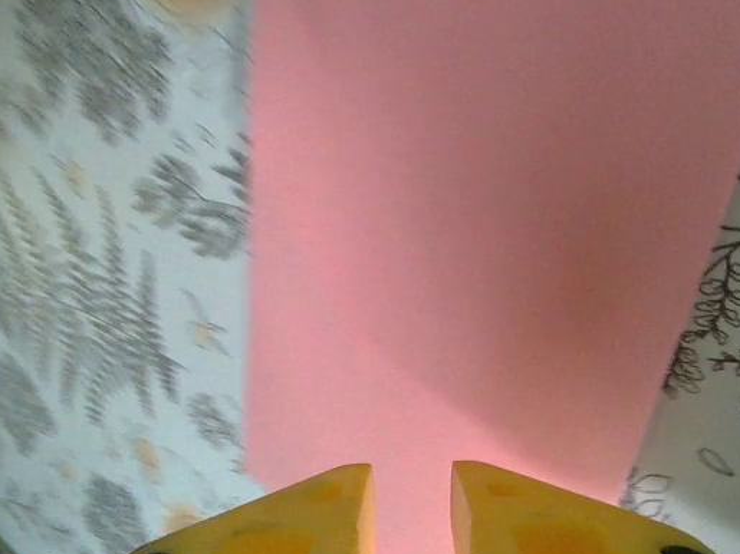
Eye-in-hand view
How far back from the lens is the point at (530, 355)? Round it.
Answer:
0.10 m
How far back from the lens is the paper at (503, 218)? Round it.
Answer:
0.10 m
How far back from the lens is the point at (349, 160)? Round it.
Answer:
0.12 m
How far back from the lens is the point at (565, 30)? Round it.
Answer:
0.08 m
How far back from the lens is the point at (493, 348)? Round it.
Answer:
0.11 m
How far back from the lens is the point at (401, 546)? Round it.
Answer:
0.14 m
